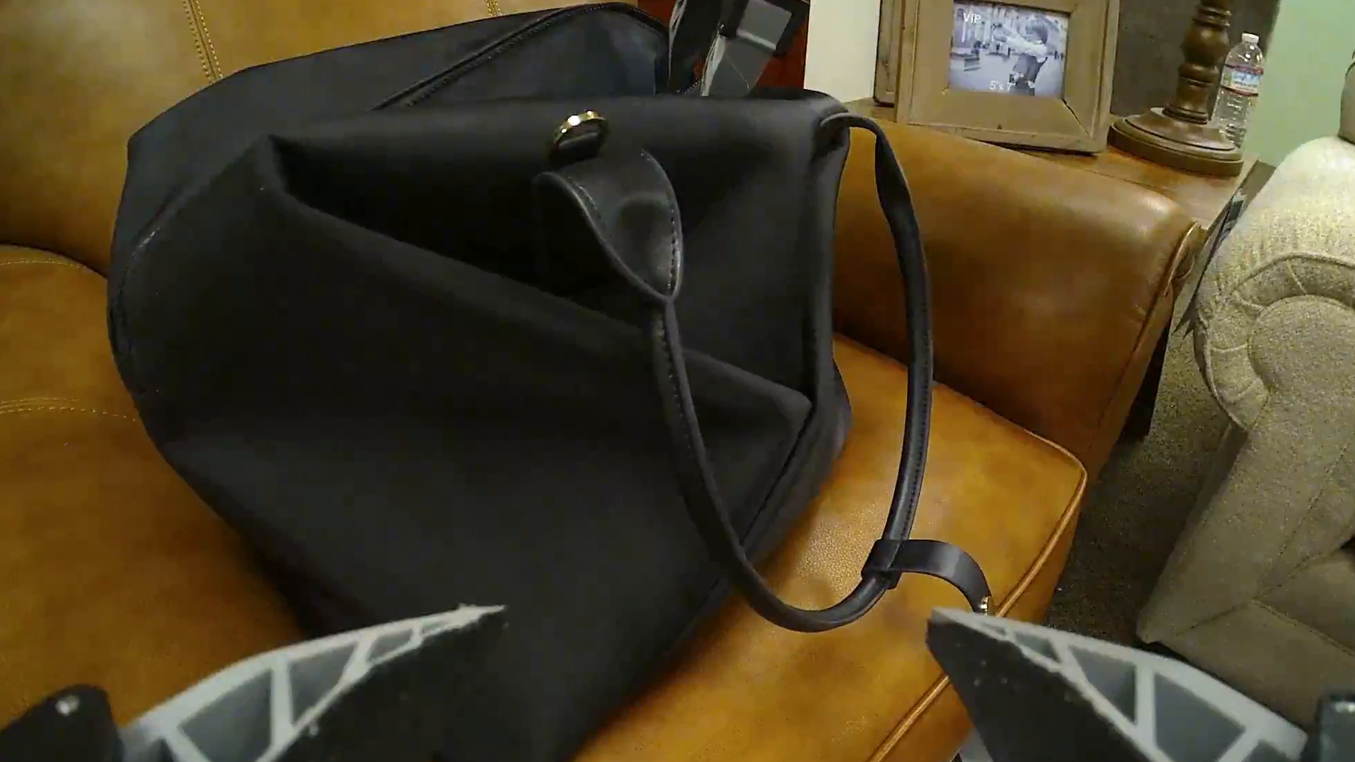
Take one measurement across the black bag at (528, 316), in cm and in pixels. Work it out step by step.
Real size ≈ 33.0 cm
Edges: (415, 34), (667, 662)
Size in the image = √((667 − 415)² + (662 − 34)²) = 677 px
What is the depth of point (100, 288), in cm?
46.0
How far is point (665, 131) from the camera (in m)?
0.246
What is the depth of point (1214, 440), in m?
1.282
